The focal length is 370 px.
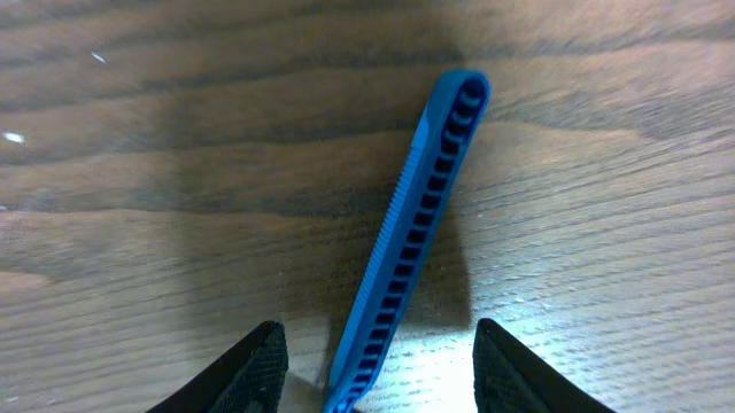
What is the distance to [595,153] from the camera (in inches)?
3.67

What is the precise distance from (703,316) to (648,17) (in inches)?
3.15

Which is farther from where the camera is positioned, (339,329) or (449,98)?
(339,329)

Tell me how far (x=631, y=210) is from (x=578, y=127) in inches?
1.04

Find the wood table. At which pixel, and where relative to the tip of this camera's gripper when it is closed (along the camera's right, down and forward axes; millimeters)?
(137, 149), offset (-58, -48, -2)

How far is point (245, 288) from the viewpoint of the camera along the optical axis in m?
0.100

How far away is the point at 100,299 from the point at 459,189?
101 mm

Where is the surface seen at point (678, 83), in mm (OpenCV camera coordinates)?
(75, -30, 90)

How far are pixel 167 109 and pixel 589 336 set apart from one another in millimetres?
126

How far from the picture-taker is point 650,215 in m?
0.096

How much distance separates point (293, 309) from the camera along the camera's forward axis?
10.1cm

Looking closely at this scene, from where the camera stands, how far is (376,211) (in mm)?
96

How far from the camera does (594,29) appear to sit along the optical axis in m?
0.088

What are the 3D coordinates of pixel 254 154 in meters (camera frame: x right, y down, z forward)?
(-0.029, -0.013, 0.093)

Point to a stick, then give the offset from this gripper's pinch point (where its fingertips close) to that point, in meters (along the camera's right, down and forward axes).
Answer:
(415, 240), offset (0.012, -0.026, -0.005)

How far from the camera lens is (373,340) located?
94mm

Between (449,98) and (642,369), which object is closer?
(449,98)

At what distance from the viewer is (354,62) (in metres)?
0.090
